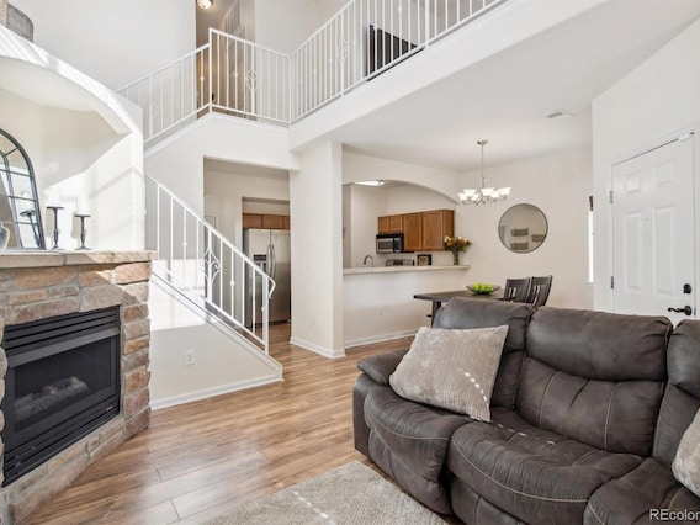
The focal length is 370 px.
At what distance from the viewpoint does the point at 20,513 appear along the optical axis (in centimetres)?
169

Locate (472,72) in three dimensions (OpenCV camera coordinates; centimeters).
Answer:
(91, -142, 279)

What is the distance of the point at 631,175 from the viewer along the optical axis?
122 inches

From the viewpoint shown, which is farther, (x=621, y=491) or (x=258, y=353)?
(x=258, y=353)

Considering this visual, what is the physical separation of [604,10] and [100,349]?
3693mm

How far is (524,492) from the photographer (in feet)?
4.51

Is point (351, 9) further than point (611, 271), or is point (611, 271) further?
point (351, 9)

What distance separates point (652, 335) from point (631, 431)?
0.43 m

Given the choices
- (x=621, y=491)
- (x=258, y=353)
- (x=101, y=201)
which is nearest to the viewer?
(x=621, y=491)

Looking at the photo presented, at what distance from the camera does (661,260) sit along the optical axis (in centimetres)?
278

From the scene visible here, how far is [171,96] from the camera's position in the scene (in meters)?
4.35

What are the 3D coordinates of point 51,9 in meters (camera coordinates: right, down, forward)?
(-3.19, -2.70, 3.81)

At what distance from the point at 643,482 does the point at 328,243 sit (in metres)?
3.60

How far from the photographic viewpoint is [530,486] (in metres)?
1.37

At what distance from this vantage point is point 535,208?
18.4ft

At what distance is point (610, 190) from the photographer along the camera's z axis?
3352mm

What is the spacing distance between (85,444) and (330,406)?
1.71m

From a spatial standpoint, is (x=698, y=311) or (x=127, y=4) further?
(x=127, y=4)

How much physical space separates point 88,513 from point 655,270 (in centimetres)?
389

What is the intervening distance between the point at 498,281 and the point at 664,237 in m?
3.33

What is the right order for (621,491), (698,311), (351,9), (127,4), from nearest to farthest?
(621,491)
(698,311)
(127,4)
(351,9)

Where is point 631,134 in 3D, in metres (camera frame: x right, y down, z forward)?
(2.25, -1.02, 3.06)

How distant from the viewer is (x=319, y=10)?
6.08 meters
